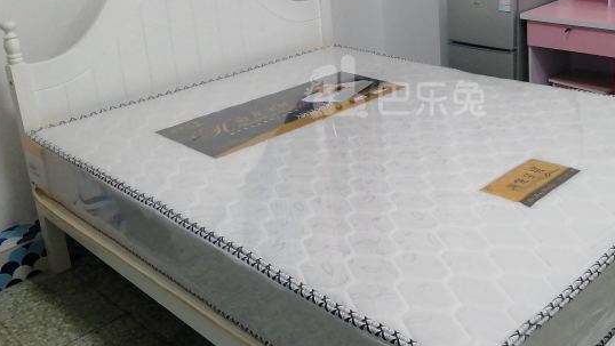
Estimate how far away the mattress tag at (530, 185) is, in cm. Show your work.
Endpoints: (481, 190), (579, 171)
Real size ≈ 27.0 cm
Size in the image = √((579 - 481)² + (190 - 171)²) = 100 px
Focal length ≈ 690 px
Distance from the camera = focal length · real size / size in the image = 690 · 27.0 / 100 = 186.3 cm
